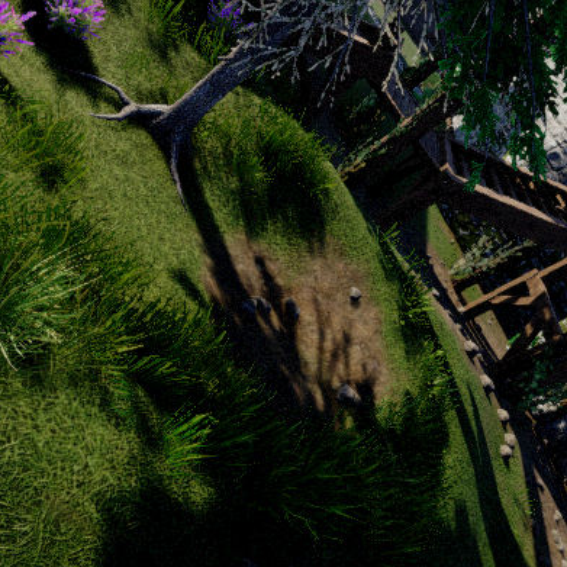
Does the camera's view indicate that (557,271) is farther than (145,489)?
Yes

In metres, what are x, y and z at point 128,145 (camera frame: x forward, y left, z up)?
(5.54, 1.67, 1.49)

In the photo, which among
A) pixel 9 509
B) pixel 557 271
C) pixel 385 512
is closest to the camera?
pixel 9 509

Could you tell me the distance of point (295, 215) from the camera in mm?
6814

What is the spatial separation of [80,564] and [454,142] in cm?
1153

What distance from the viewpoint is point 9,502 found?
270 cm

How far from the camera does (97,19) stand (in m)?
5.48

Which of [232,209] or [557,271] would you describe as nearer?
[232,209]

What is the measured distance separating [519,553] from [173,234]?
743 cm

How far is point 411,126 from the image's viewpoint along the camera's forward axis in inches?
294

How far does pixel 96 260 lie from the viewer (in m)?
3.88

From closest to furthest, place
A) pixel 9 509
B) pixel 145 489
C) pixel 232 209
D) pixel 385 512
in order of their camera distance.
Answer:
1. pixel 9 509
2. pixel 145 489
3. pixel 385 512
4. pixel 232 209

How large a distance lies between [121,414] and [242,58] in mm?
3922

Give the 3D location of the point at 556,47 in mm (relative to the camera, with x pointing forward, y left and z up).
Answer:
(5434, -3252, 2778)

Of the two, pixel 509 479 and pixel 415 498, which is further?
pixel 509 479

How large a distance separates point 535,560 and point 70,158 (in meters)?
9.10

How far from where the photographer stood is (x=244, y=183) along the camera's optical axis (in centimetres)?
649

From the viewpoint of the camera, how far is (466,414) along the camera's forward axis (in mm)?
7167

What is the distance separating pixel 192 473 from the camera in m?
3.53

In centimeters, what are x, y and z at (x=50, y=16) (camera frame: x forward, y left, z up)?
(563, 246, 284)

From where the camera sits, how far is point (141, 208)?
17.0 feet

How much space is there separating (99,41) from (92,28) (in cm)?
17

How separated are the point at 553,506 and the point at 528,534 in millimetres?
1925
